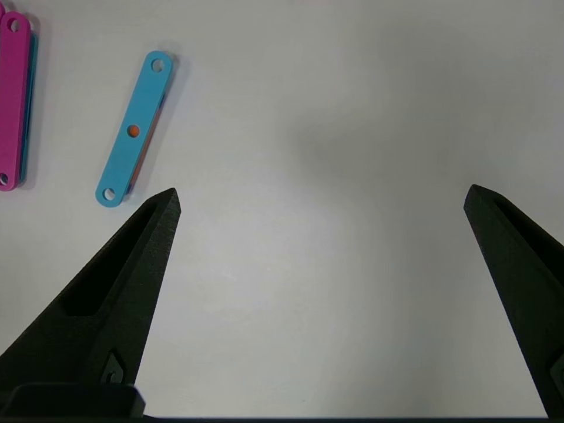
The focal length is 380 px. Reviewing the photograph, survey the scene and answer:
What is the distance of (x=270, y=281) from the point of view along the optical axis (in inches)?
11.70

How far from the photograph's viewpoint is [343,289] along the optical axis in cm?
29.3

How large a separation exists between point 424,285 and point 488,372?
0.286ft

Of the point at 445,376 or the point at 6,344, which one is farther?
the point at 6,344

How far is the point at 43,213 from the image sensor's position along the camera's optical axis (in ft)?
1.00

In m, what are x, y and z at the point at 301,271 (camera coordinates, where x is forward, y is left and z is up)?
(0.295, -0.015, -0.046)

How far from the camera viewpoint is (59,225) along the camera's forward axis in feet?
1.00

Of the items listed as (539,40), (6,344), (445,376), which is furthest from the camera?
(6,344)

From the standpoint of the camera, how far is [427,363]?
29.4 cm

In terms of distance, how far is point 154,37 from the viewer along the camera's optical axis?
0.935 ft

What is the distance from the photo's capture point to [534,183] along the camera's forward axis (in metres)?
0.28

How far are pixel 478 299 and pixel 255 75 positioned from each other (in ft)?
0.78

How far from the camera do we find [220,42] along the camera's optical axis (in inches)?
11.10

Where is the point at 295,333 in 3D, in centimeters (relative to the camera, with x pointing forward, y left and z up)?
(30.0, -1.1, -9.7)

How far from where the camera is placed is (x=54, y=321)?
0.08 meters

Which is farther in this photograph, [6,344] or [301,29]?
[6,344]

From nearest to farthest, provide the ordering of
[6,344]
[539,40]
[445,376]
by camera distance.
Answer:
[539,40] → [445,376] → [6,344]

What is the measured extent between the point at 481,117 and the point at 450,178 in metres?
0.05

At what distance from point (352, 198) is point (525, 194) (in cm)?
12.8

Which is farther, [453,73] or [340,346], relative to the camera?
[340,346]

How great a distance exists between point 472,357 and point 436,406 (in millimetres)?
49

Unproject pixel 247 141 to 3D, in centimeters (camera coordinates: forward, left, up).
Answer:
(28.8, 2.5, 5.2)

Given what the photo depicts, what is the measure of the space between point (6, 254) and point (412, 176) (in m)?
0.33
